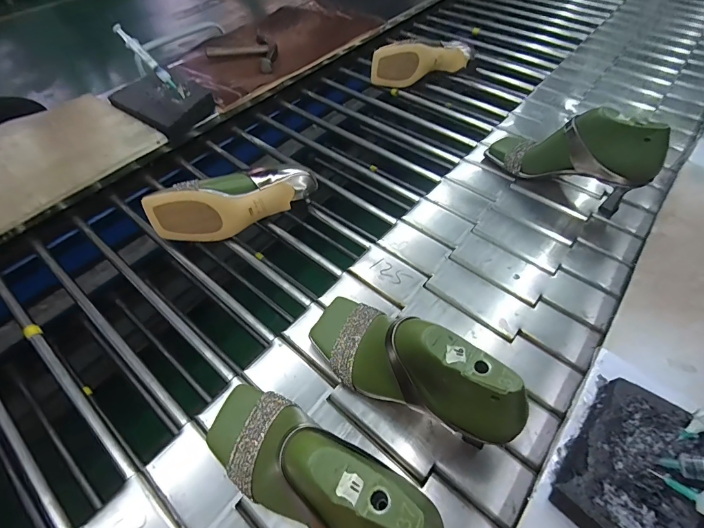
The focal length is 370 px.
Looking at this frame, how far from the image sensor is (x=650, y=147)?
0.481 m

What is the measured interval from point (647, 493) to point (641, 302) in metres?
0.207

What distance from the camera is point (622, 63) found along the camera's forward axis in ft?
2.878

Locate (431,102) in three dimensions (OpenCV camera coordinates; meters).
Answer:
(0.170, -0.346, 0.787)

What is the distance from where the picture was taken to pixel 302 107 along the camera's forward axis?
0.786 m

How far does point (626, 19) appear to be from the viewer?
3.392 ft

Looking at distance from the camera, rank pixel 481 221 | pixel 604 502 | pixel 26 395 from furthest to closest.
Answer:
pixel 26 395, pixel 481 221, pixel 604 502

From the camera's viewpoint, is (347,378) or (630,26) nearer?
(347,378)

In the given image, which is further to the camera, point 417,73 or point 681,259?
point 417,73

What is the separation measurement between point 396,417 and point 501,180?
43.6 centimetres

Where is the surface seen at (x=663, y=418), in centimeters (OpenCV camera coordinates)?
(26.1, 12.9, 30.7)

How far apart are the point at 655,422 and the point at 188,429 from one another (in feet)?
1.433

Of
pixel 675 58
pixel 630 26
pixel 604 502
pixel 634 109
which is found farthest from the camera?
pixel 630 26

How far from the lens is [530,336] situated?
44.6cm

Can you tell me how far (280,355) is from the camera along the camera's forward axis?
43.6 centimetres

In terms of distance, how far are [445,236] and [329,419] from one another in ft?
1.002

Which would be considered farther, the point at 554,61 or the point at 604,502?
the point at 554,61

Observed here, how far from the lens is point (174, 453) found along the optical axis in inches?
14.70

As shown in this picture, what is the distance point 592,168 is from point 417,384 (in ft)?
1.422

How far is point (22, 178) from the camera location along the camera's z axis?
0.557m

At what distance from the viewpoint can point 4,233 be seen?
522 millimetres

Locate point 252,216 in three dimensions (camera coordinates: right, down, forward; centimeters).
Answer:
(-14.6, -7.0, 53.8)

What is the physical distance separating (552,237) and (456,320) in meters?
0.215
